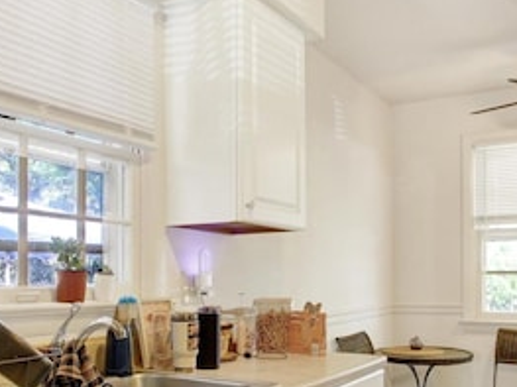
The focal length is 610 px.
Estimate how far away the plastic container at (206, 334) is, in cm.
209.4
